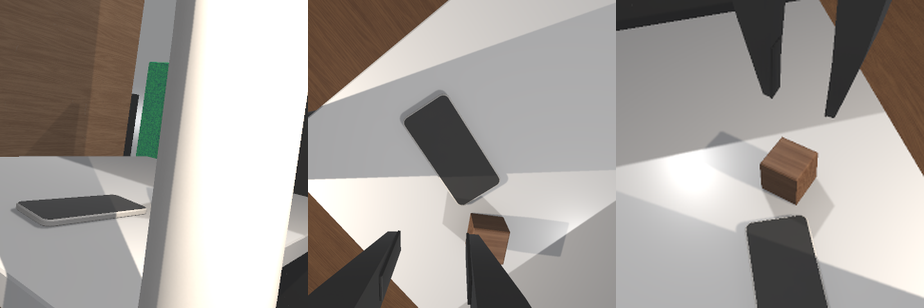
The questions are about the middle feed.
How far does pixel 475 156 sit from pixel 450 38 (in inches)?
6.44

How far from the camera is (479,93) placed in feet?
1.37

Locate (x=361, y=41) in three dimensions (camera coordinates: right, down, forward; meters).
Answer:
(-0.371, -0.411, 1.088)

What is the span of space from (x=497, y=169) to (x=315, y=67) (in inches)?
37.38

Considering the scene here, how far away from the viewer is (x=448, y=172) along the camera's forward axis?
1.421ft

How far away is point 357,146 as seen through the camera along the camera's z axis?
42.4 cm

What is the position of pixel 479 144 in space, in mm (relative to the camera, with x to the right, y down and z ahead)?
(24, -13, 427)

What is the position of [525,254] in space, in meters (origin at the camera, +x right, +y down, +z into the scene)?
(0.101, 0.161, 0.481)

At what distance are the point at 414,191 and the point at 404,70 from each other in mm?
174

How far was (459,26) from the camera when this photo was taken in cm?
39.7

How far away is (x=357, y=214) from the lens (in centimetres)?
44.8

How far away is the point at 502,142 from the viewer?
0.44 m

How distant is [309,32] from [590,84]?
40.73 inches

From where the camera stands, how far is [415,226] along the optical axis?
45.8cm

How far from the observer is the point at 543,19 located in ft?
1.32

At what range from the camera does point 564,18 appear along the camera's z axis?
15.86 inches

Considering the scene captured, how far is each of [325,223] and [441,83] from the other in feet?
3.50
